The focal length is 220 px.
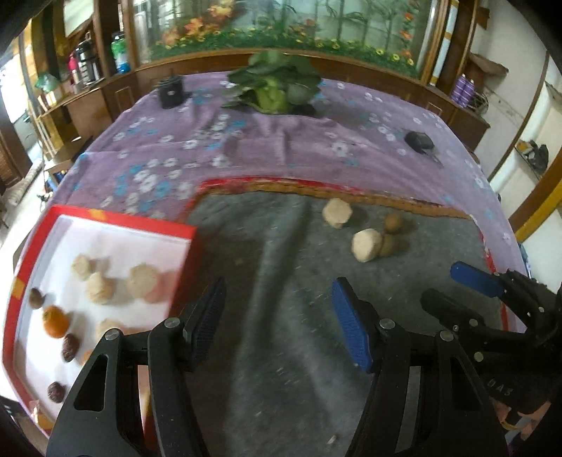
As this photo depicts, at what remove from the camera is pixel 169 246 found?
0.180 metres

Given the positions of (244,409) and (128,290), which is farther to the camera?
(128,290)

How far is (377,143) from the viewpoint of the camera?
315mm

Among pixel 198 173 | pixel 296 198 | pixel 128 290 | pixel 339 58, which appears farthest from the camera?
pixel 339 58

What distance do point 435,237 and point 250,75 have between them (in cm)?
34.8

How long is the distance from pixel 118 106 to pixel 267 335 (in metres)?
1.532

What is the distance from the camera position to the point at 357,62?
2.889ft

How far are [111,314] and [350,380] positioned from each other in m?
0.203

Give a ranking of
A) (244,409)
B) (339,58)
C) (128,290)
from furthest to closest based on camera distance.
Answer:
1. (339,58)
2. (128,290)
3. (244,409)

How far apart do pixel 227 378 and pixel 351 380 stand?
0.091m

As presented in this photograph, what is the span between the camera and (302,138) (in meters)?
0.294

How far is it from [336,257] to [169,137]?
0.992 ft

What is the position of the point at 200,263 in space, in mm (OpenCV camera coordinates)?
(-66, 29, 175)

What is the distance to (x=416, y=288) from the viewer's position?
17.4 cm

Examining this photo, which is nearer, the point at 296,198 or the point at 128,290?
the point at 128,290

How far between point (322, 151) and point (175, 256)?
0.222 metres

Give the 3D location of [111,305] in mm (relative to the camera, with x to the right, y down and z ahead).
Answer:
(-147, 67, 141)

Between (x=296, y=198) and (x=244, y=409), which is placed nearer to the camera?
(x=244, y=409)

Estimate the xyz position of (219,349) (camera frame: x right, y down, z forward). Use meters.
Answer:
(-0.043, 0.087, 0.136)

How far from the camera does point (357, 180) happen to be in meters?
0.245

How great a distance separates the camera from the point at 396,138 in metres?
0.335

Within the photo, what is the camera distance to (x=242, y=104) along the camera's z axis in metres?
0.348

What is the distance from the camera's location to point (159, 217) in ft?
0.681
